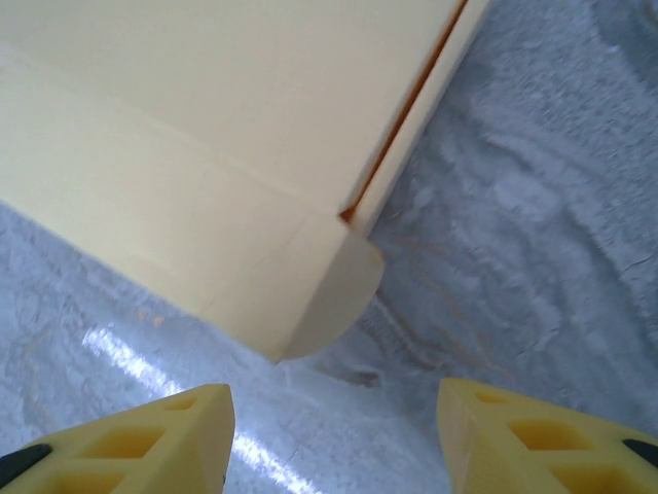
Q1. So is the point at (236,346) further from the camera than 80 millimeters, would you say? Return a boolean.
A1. True

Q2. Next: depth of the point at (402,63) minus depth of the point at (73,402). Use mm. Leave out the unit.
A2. -50

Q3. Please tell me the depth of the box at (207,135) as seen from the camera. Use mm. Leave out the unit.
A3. 108

